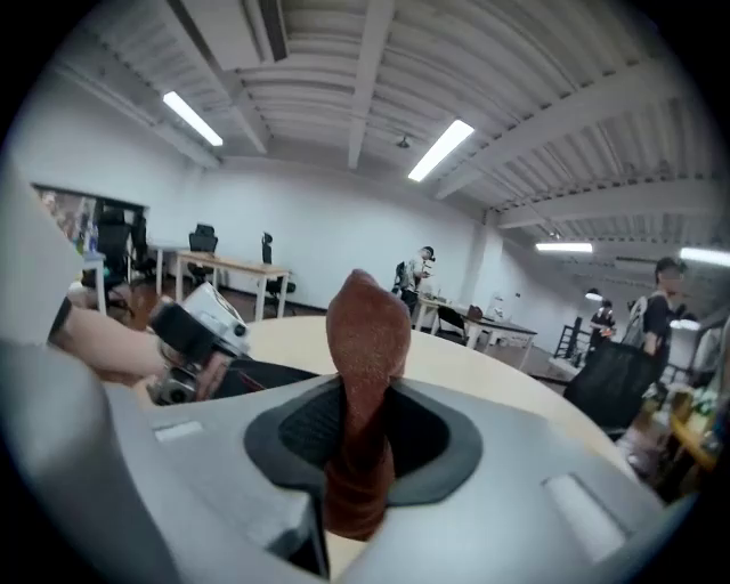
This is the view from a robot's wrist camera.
Operator: Is the camera closer to the cloth near (365, 343) than to pixel (295, 241)?
Robot: yes
Operator: Is the camera closer to pixel (387, 329) than to pixel (319, 276)?
Robot: yes
Operator: Is the camera closer to pixel (292, 259) than to pixel (353, 350)?
Robot: no
Operator: Is the camera closer to pixel (274, 298) than to pixel (509, 306)?
Robot: yes
Operator: how far apart pixel (292, 259) and the cloth near (365, 343)
Reply in plain English.
Robot: Best guess: 3.32 meters.
